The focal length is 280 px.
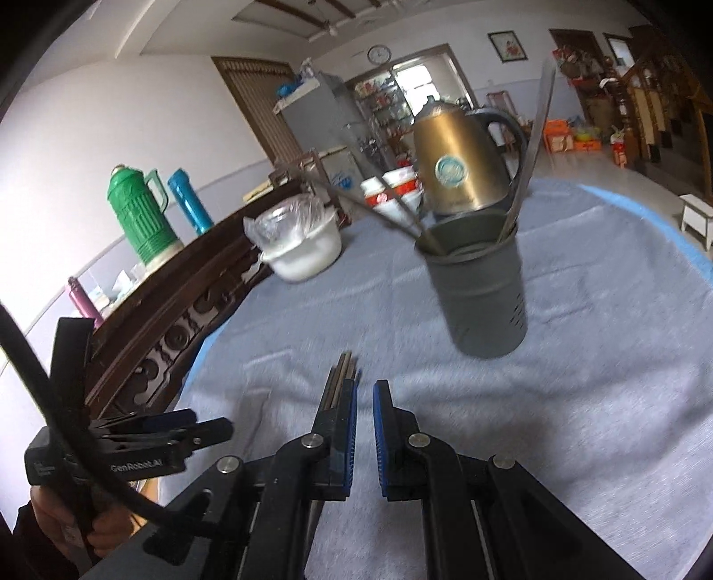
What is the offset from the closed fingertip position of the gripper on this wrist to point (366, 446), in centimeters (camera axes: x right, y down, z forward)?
(0.3, 6.8, 7.2)

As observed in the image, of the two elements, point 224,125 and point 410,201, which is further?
point 224,125

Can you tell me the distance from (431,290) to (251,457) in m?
0.281

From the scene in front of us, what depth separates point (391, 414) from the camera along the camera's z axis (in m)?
0.105

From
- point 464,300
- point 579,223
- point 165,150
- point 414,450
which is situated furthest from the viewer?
point 165,150

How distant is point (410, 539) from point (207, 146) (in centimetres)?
245.7

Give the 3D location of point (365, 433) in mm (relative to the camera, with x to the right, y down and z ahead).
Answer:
(4, 98, 211)

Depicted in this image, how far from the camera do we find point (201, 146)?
1580mm

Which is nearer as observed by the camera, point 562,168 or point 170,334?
point 170,334

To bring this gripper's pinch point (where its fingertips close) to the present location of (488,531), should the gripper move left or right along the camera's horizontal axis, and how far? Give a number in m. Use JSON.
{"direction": "right", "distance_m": 0.036}

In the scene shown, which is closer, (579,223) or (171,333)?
(579,223)

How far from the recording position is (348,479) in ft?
0.232

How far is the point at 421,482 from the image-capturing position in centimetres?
7.0

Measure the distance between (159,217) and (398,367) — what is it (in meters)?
0.704

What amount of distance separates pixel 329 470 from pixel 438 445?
3.7 cm

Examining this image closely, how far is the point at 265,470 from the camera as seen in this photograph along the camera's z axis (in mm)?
71

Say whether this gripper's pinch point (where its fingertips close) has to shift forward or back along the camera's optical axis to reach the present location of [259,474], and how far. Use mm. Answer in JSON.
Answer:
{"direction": "back", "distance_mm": 59}

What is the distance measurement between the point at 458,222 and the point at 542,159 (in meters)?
3.655

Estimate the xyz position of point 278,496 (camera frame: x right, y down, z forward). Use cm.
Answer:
(-2.2, 4.8, 5.8)

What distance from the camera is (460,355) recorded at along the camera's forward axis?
231 mm

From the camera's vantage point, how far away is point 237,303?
2.161 ft

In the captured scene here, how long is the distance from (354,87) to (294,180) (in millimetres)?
4103

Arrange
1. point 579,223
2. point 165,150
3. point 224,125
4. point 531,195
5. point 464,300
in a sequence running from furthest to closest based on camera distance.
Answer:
point 224,125, point 165,150, point 531,195, point 579,223, point 464,300

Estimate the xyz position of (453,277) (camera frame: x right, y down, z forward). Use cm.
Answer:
(6.3, -2.5, 17.7)

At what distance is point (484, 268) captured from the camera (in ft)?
0.534

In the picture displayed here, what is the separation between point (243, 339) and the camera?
1.533 ft

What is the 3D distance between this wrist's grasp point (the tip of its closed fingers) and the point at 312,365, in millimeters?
201
